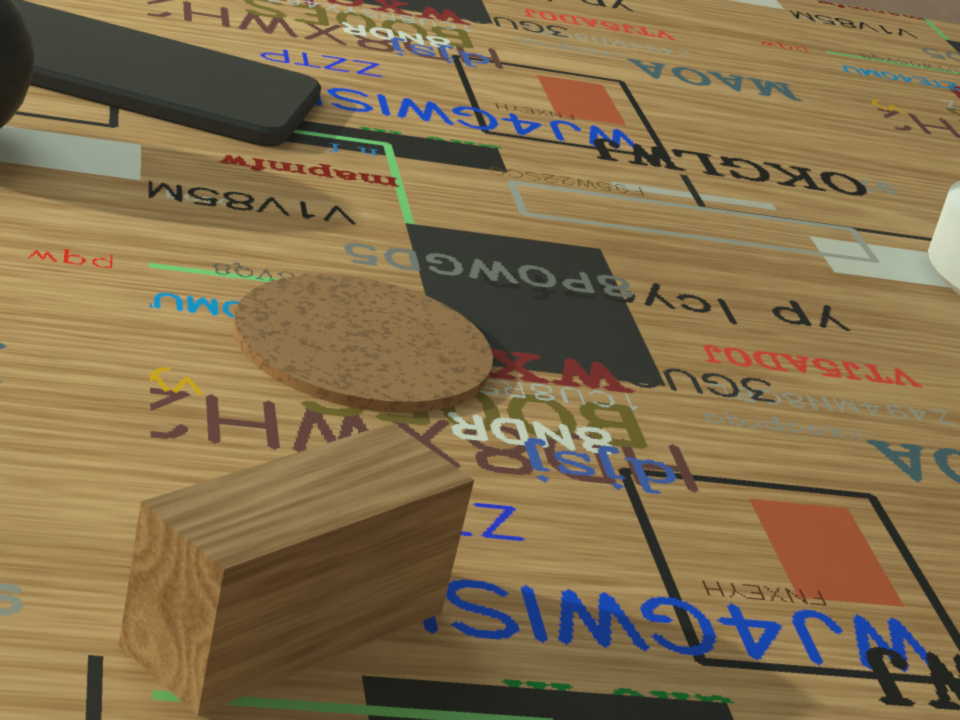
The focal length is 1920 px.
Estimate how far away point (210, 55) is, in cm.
82.5
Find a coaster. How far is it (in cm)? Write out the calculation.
Pixel: (362, 343)
Endpoints: (234, 316), (490, 370)
Size in pixels = sqrt((490 - 234)^2 + (370 - 316)^2) = 262 px
Real size ≈ 8.5 cm
Distance from the camera = focal length * real size / size in pixels = 1920 * 8.5 / 262 = 62.3 cm
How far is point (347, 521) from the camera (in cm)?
46.0
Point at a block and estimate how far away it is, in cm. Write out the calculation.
Pixel: (291, 563)
Endpoints: (121, 628), (473, 480)
Size in pixels = sqrt((473 - 121)^2 + (628 - 480)^2) = 382 px
Real size ≈ 9.5 cm
Distance from the camera = focal length * real size / size in pixels = 1920 * 9.5 / 382 = 47.7 cm
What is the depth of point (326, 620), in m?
0.471
